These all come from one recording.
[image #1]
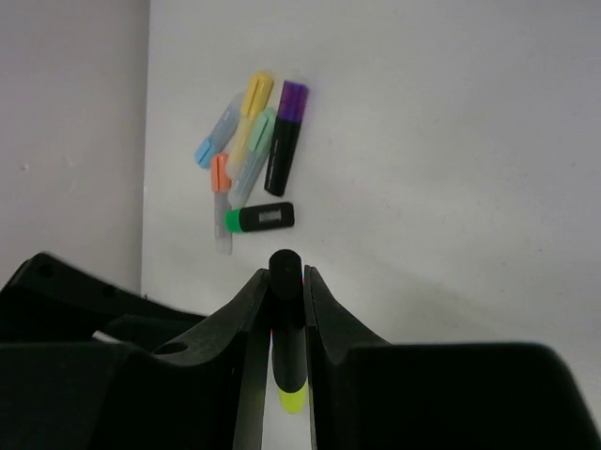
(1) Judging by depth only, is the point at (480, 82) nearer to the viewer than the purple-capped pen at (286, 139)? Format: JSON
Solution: {"answer": true}
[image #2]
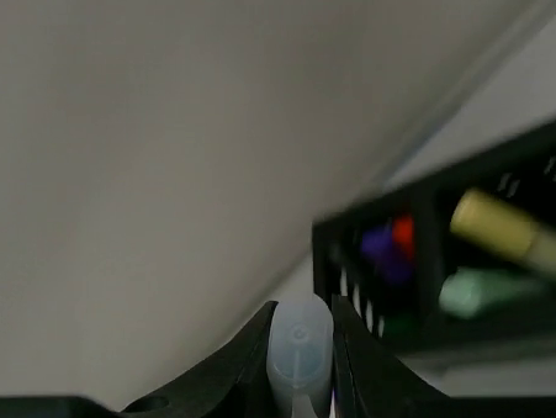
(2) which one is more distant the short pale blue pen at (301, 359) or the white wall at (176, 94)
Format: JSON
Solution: {"answer": "white wall"}
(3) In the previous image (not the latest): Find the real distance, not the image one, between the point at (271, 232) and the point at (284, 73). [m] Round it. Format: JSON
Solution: {"answer_m": 0.15}
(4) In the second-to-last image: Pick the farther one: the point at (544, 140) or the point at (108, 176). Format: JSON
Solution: {"answer": "point at (108, 176)"}
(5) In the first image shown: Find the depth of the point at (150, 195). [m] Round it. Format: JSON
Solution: {"answer_m": 0.63}
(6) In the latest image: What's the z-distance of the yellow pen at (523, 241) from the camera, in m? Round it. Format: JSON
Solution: {"answer_m": 0.23}
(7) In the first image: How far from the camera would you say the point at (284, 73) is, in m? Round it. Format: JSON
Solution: {"answer_m": 0.35}
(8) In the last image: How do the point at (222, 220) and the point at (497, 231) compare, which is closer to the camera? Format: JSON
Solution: {"answer": "point at (497, 231)"}
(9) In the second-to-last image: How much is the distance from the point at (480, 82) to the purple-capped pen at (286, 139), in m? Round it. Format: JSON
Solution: {"answer_m": 0.16}
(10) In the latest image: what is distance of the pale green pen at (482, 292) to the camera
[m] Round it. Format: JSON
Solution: {"answer_m": 0.23}
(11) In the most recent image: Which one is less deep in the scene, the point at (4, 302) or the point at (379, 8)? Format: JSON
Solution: {"answer": "point at (379, 8)"}
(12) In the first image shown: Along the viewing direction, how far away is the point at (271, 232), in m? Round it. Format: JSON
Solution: {"answer_m": 0.38}
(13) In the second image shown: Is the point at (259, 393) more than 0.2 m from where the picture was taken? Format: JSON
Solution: {"answer": false}
